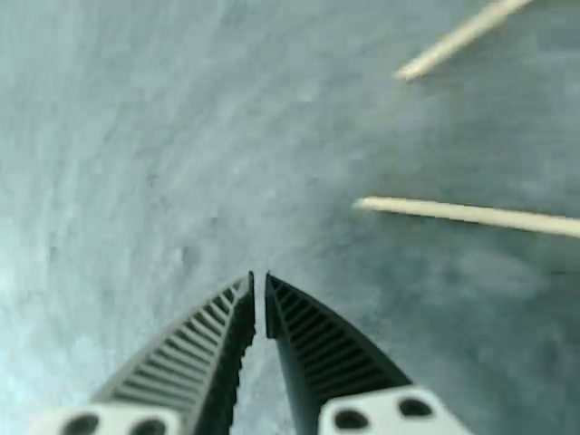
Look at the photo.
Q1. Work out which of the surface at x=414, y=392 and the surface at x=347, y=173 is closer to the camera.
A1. surface at x=414, y=392

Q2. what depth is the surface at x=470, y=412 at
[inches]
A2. 5.9

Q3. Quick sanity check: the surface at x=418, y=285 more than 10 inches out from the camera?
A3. No

